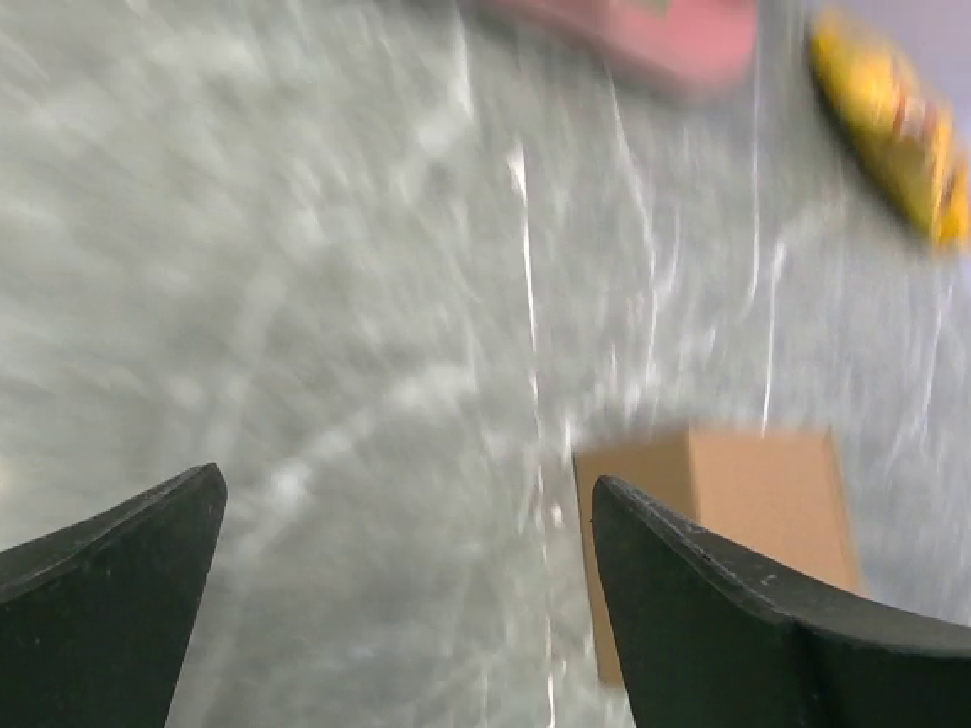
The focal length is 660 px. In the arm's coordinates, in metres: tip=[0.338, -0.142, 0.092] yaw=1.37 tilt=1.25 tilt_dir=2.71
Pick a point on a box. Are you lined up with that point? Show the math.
Box: at (767, 492)
Spot straight below the gripper: (271, 522)
Error right in the picture ≈ 0.187 m
Error up in the picture ≈ 0.023 m
Picture right, in the arm's axes = (cos(yaw), sin(yaw)) = (cos(1.37), sin(1.37)) = (0.199, 0.980)
Picture up, in the arm's axes = (-sin(yaw), cos(yaw)) = (-0.980, 0.199)
Move = error right * picture right + error up * picture up = 0.187 * (0.199, 0.980) + 0.023 * (-0.980, 0.199) = (0.015, 0.188) m
Goal = tip + move = (0.338, -0.142) + (0.015, 0.188) = (0.353, 0.046) m
Distance to move = sqrt(0.015^2 + 0.188^2) = 0.189 m
Lined up (within 0.02 m)? 0.189 >= 0.02, so no
